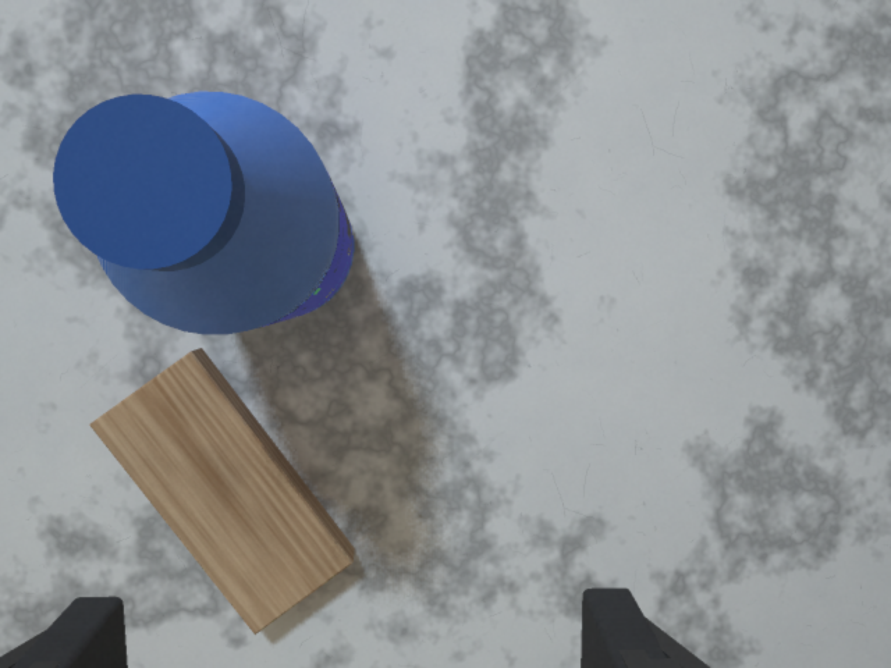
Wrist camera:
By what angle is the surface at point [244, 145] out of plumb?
about 25 deg

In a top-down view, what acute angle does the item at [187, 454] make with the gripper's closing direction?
about 55 deg

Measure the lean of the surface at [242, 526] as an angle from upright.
about 90 deg

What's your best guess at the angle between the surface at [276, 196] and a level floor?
about 65 deg

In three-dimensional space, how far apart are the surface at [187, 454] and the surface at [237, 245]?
about 160 mm

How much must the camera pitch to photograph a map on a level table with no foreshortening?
about 6 deg

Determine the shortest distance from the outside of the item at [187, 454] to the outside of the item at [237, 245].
about 23 mm

